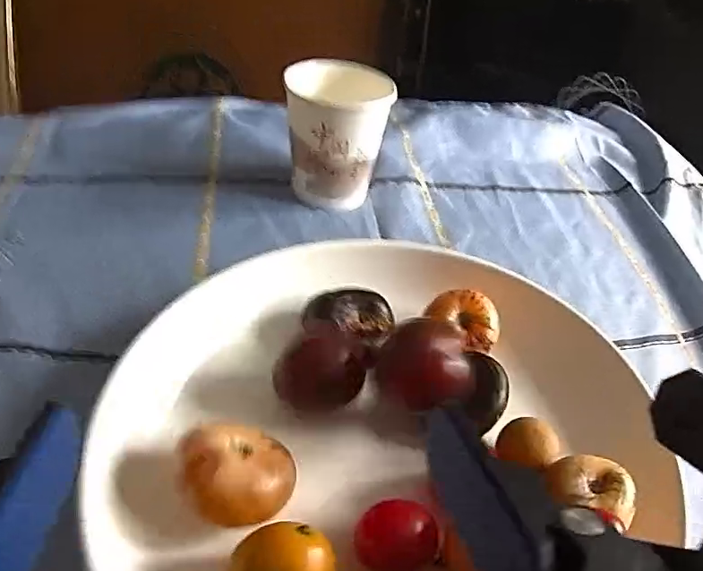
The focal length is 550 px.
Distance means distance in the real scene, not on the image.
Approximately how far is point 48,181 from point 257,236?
0.553 feet

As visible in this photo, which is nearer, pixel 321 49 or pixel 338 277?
pixel 338 277

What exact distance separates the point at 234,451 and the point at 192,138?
0.299 meters

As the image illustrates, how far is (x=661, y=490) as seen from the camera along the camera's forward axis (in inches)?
8.37

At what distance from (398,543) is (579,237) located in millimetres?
296

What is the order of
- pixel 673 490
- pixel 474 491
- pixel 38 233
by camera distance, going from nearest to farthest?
pixel 474 491 < pixel 673 490 < pixel 38 233

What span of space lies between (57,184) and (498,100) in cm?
103.5

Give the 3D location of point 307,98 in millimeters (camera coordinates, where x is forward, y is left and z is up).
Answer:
(320, 24, 113)

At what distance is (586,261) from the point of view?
377 mm

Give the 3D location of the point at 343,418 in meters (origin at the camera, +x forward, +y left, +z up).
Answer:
(0.250, 0.003, -0.061)

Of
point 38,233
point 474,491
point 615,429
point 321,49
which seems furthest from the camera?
point 321,49

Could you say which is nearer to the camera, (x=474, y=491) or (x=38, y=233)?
(x=474, y=491)

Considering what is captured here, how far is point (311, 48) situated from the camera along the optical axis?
1102 mm

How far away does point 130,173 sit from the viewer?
37.8 centimetres

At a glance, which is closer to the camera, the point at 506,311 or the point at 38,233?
the point at 506,311

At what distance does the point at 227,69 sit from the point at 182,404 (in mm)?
1025

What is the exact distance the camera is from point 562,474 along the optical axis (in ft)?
0.663

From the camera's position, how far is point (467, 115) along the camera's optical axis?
19.36 inches

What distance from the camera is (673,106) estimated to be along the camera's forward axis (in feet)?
4.001

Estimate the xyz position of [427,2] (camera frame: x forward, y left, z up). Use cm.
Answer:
(102.3, -17.7, 57.5)

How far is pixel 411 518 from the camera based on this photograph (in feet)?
0.615

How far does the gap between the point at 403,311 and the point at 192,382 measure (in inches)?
4.60

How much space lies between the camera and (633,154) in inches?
20.07
